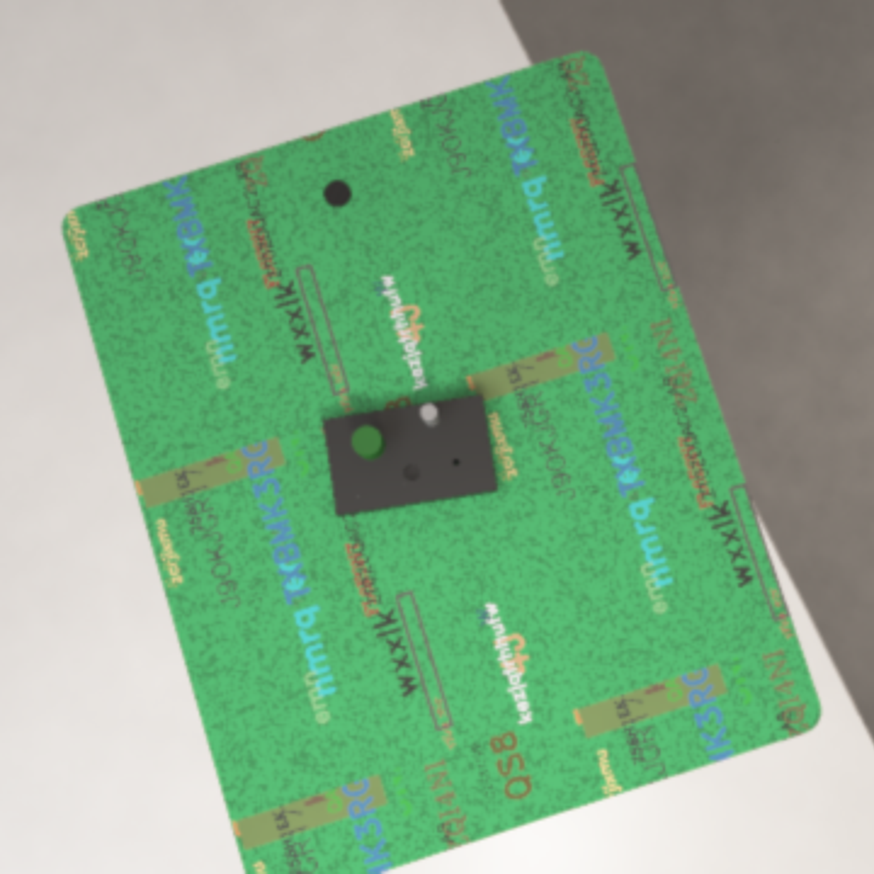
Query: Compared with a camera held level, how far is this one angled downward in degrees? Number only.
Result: 82
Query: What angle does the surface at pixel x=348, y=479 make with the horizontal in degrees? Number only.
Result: 0
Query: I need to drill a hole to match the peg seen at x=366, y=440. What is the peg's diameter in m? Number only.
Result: 0.02
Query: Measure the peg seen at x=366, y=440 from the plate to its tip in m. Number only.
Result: 0.02
